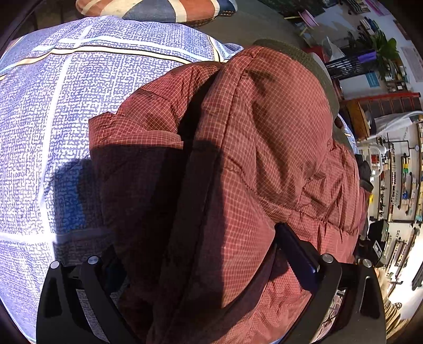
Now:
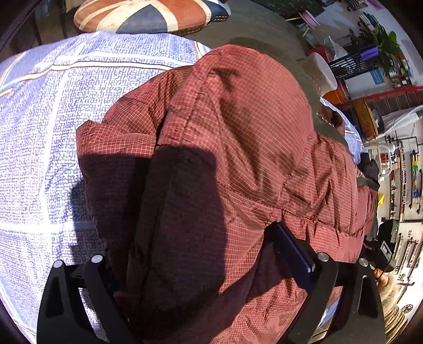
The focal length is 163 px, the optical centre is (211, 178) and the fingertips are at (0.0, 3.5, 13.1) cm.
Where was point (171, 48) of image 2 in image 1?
[186, 40]
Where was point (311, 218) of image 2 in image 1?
[322, 219]
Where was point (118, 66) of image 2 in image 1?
[129, 54]
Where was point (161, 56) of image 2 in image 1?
[176, 47]
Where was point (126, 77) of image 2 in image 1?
[139, 66]
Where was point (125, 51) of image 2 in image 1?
[138, 38]
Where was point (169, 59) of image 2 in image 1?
[184, 51]
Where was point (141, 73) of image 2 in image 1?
[155, 64]
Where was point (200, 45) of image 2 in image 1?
[213, 40]
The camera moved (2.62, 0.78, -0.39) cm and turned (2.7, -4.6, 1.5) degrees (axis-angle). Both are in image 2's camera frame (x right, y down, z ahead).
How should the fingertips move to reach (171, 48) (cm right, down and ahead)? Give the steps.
Same point in image 1: (186, 40)
Lens distortion: too large to triangulate
Estimated depth ≈ 14.4 cm
Right of the camera ≈ -4.7 cm
Down from the camera ≈ -15.4 cm
From the fingertips = (right, down, depth) - fingertips = (-4.7, -15.4, 14.4) - (0.0, 3.5, 13.1) = (-4.7, -18.9, 1.3) cm
Would closing now pinch that exact spot? no
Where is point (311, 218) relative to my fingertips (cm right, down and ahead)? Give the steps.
Same point in image 1: (322, 219)
Lens distortion: too large to triangulate
Estimated depth ≈ 11.1 cm
Right of the camera ≈ 8.1 cm
Down from the camera ≈ 3.2 cm
From the fingertips = (right, down, depth) - fingertips = (8.1, 3.2, 11.1) - (0.0, 3.5, 13.1) = (8.1, -0.3, -2.0) cm
Would closing now pinch that exact spot? no
